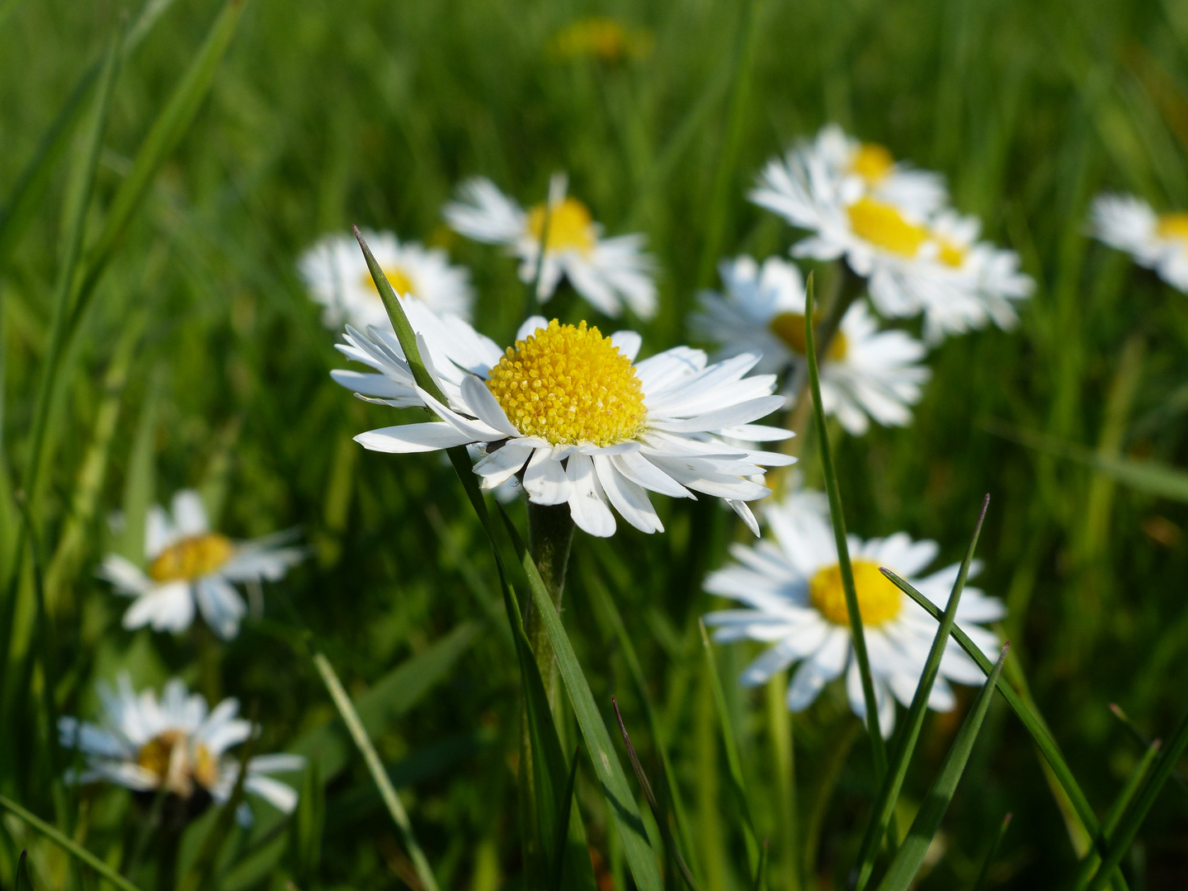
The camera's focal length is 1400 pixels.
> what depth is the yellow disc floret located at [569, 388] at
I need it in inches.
approximately 2.8 in
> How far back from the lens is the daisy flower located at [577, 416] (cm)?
approximately 7.1 cm
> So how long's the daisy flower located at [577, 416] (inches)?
approximately 0.9 in
